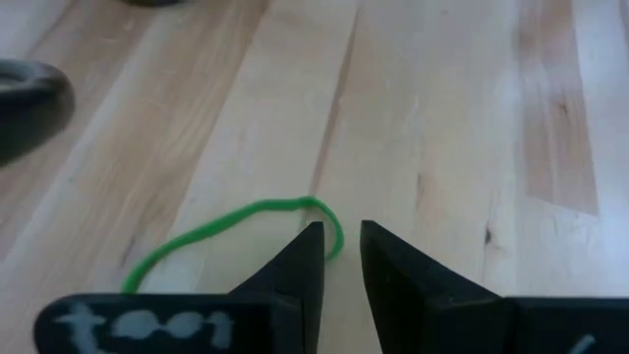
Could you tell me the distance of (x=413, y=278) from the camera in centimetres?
6.7

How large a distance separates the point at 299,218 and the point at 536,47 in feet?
0.563

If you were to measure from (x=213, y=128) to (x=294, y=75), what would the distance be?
0.044 m

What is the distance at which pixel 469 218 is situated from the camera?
130mm

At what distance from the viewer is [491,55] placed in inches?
6.73

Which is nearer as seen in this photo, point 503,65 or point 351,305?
point 351,305

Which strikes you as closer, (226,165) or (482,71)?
(226,165)

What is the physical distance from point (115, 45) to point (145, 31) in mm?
14

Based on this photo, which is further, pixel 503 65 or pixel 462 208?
pixel 503 65

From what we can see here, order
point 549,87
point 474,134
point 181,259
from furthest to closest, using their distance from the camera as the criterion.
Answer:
point 549,87
point 474,134
point 181,259

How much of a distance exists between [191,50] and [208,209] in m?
0.073

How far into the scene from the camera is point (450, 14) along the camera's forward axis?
0.178m

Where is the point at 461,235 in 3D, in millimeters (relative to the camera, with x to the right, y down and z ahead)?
(58, 22, 126)

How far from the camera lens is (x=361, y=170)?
0.426 feet

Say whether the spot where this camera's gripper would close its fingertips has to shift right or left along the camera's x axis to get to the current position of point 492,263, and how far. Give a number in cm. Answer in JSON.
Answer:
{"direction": "right", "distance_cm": 5.9}

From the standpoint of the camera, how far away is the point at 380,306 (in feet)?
0.274

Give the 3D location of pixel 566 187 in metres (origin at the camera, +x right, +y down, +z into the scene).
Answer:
(0.115, 0.003, 0.145)

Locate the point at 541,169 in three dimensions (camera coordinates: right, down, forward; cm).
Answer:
(10.4, -0.5, 14.6)

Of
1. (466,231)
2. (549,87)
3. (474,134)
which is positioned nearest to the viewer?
(466,231)

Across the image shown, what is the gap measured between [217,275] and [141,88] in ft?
0.267

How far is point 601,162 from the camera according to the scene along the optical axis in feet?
0.508

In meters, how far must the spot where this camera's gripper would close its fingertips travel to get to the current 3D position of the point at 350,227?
0.011

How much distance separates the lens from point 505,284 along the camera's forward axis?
0.400ft

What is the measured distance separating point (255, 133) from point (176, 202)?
40 millimetres

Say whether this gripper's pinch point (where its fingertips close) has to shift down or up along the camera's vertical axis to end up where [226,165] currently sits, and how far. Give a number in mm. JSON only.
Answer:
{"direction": "up", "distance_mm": 25}

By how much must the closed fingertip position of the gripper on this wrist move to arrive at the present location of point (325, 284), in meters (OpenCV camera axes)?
(-0.007, 0.017, 0.001)

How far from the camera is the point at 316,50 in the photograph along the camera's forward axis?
0.494 ft
